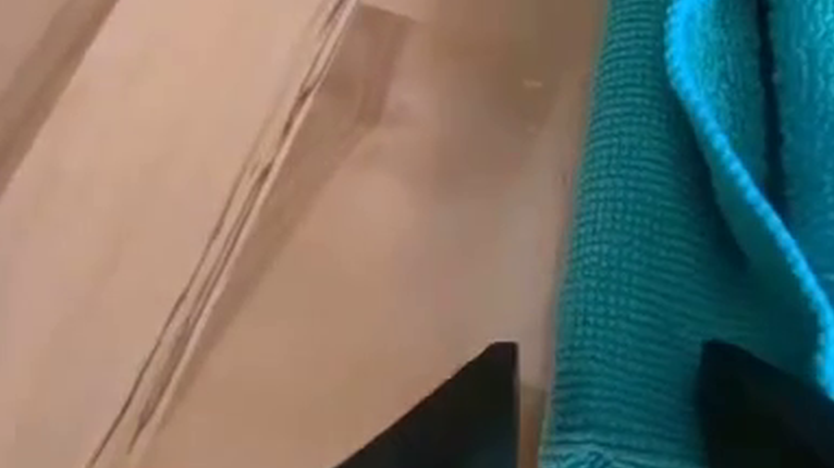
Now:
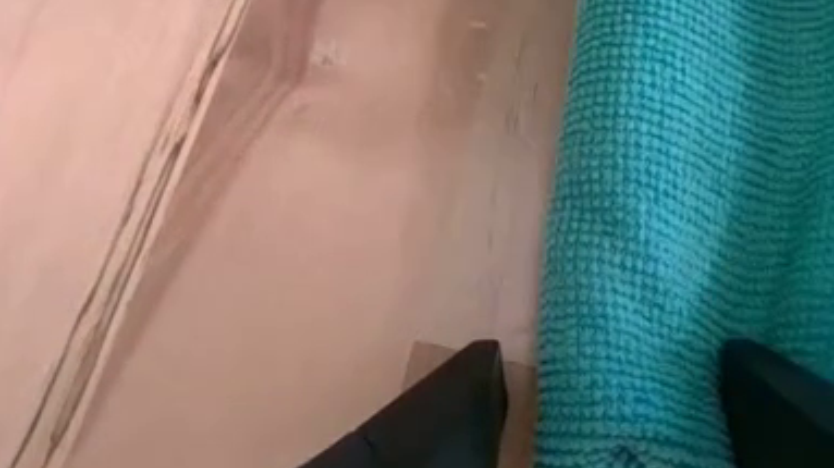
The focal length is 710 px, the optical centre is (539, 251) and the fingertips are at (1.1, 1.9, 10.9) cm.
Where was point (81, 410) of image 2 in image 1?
[167, 395]
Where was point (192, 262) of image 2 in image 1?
[270, 277]
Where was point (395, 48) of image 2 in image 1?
[461, 100]
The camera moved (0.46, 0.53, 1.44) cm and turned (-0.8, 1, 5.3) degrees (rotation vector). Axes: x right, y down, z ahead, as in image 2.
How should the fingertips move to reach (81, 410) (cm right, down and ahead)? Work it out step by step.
In image 1: (167, 395)
Lens distortion: small
With the camera's turn undone = (167, 395) rotated by (0.8, -1, -5.3) degrees = (167, 420)
Disparity in x = 167 − 81 = 86 px
Pixels from centre = 167 − 539 = -372 px
Depth = (focal length × move right − pixels from centre × move ahead) ÷ disparity = (710 × 0.46 − (-372) × 1.44) ÷ 86 = (326.6 − (-535.68)) ÷ 86 = 862.28 ÷ 86 = 10.0 cm
Right of the camera = (x − centre x) × depth ÷ focal length = (81 − 539) × 10.0 ÷ 710 = -6.5 cm
Down from the camera = (y − centre y) × depth ÷ focal length = (410 − 251) × 10.0 ÷ 710 = 2.2 cm
From the fingertips = (right, down, depth) − fingertips = (-6.5, 2.2, 10.0) − (1.1, 1.9, 10.9) = (-7.6, 0.3, -0.9) cm
Between the fingers? no
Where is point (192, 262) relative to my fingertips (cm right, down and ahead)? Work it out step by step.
In image 1: (270, 277)
Lens distortion: small
With the camera's turn undone = (270, 277) rotated by (0.8, -1, -5.3) degrees = (259, 293)
Disparity in x = 259 − 192 = 67 px
Pixels from centre = 259 − 539 = -280 px
Depth = (focal length × move right − pixels from centre × move ahead) ÷ disparity = (710 × 0.46 − (-280) × 1.44) ÷ 67 = (326.6 − (-403.2)) ÷ 67 = 729.8 ÷ 67 = 10.9 cm
Right of the camera = (x − centre x) × depth ÷ focal length = (192 − 539) × 10.9 ÷ 710 = -5.3 cm
Down from the camera = (y − centre y) × depth ÷ focal length = (262 − 251) × 10.9 ÷ 710 = 0.2 cm
From the fingertips = (right, down, depth) − fingertips = (-5.3, 0.2, 10.9) − (1.1, 1.9, 10.9) = (-6.4, -1.7, 0.0) cm
Between the fingers? no
